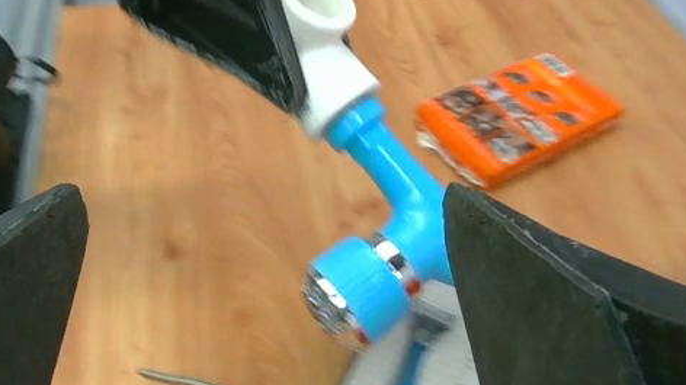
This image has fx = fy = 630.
Relative to the jaws, the side-to-side position of the white fitting at (324,47) is 2.7 centimetres right.
The gripper's remaining advance to be level with the white fitting at (324,47) is 10.3 centimetres.
The blue knob at (372,285) has a depth from the camera of 23.0 centimetres.
Horizontally, the blue knob at (372,285) is offset from the gripper to the right.
